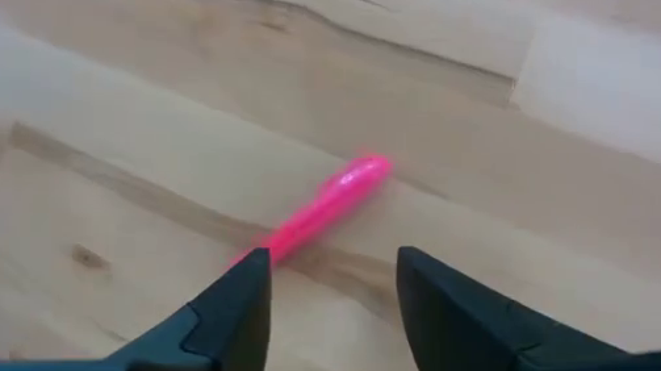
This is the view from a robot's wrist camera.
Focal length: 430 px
<question>Would moving the gripper 100 millimetres in its pointing direction leave it still before the pink marker? (yes/no)</question>
<answer>no</answer>
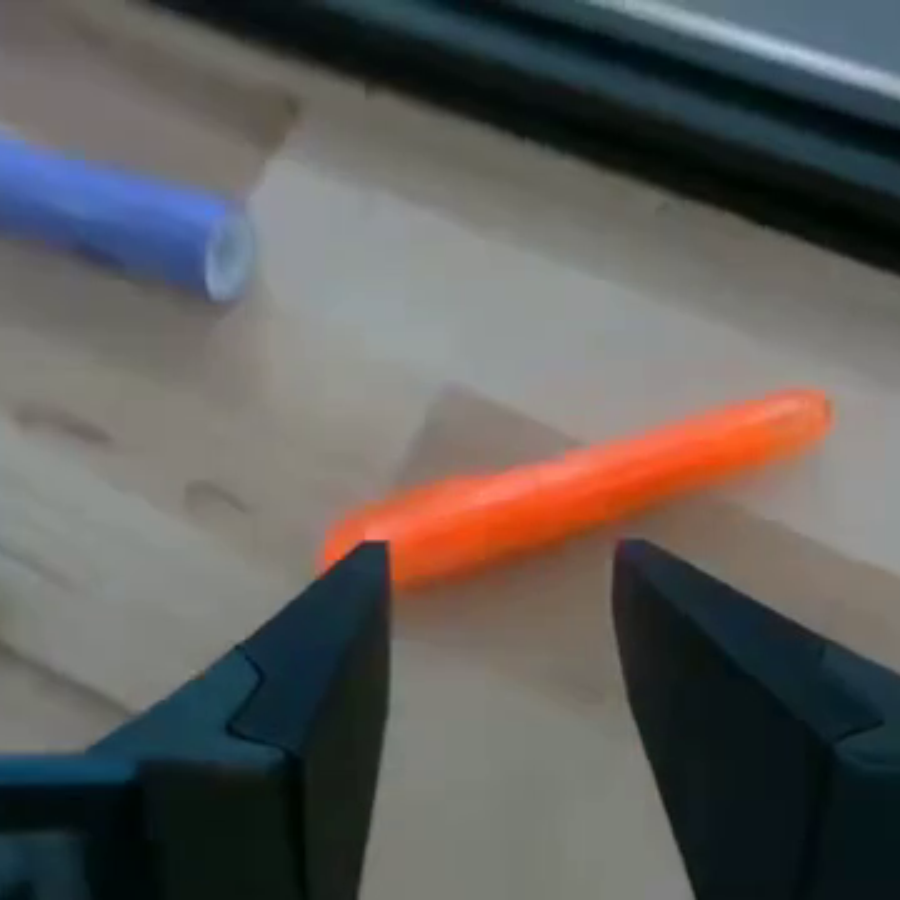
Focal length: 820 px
<question>Would moving the gripper 91 millimetres in its pointing direction leave it still before the black frame rail? (yes/no)</question>
<answer>no</answer>
